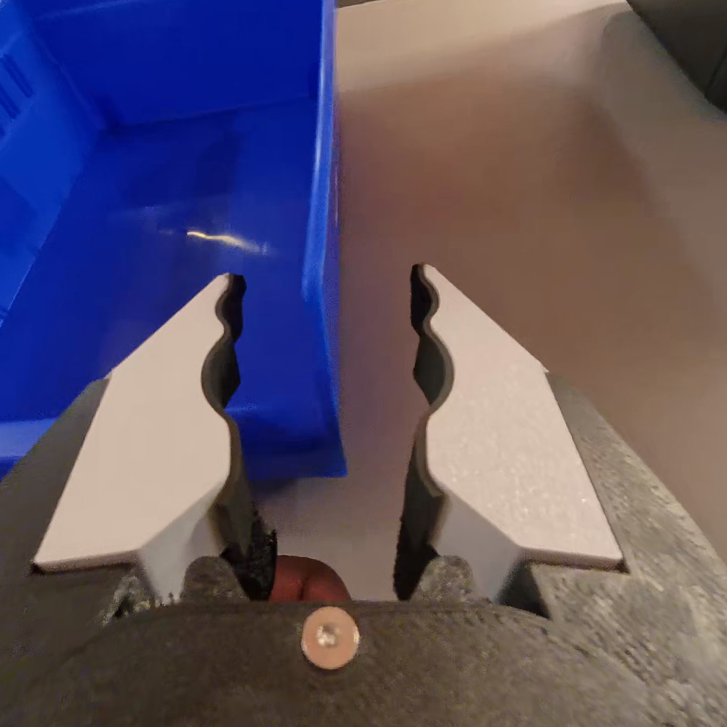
The blue drawer at column 164, row 57 appears at a camera distance of 28.8 centimeters.
As the crow flies, point column 262, row 694 to point column 389, row 135 is 29.7 centimeters.
The distance from the camera to the grey worktop at column 555, row 219 is 23.4 centimeters.
Relative to the camera, point column 389, row 135 sits at a depth of 28.5 centimeters.
Between point column 461, row 52 and point column 357, row 500, the greater distance from the camera belongs to point column 461, row 52.
